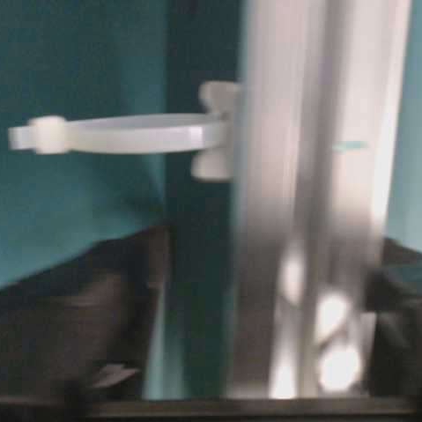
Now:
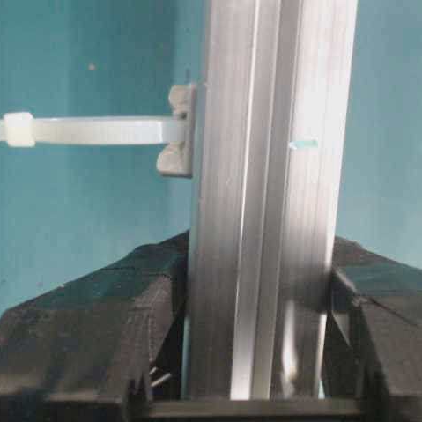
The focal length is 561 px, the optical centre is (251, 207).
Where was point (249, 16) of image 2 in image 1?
moved
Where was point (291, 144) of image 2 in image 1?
moved
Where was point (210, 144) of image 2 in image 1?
moved
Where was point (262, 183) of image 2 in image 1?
moved
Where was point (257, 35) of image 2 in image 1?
moved
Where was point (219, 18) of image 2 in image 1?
moved
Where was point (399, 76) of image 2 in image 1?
out of view
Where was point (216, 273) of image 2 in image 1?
moved
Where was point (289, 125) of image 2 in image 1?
moved
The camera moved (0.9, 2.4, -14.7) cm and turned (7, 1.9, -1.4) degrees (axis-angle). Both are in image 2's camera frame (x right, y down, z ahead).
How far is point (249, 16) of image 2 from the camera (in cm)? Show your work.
Same point in image 1: it moved, so can't triangulate
Estimated depth ~ 10.9 cm
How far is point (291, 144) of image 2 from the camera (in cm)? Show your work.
Same point in image 1: it moved, so can't triangulate
Estimated depth ~ 11.3 cm
